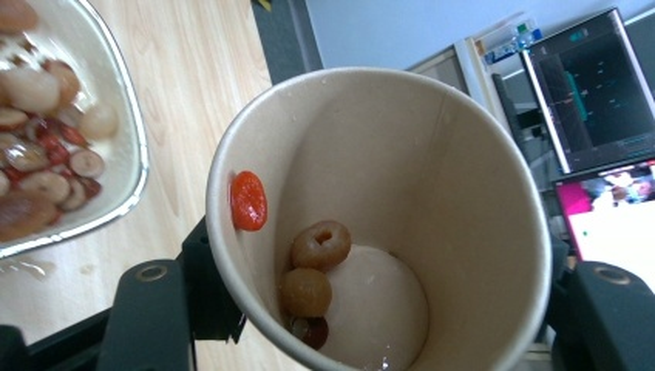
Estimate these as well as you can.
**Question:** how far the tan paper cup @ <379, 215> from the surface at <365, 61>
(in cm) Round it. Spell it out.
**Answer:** one hundred fifty centimetres

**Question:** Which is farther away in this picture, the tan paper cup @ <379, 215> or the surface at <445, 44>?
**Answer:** the surface at <445, 44>

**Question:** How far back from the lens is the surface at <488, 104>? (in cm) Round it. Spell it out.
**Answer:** one hundred twenty-two centimetres

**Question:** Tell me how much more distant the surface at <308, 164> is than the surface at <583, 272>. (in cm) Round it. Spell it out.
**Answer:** six centimetres

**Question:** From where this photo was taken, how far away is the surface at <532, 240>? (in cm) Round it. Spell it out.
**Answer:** seven centimetres

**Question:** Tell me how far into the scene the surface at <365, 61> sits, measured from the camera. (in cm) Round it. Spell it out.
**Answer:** one hundred fifty-two centimetres

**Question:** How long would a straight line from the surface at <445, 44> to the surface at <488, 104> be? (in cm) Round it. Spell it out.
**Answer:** thirty centimetres

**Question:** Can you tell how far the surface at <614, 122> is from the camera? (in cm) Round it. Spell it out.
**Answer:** one hundred thirty-three centimetres

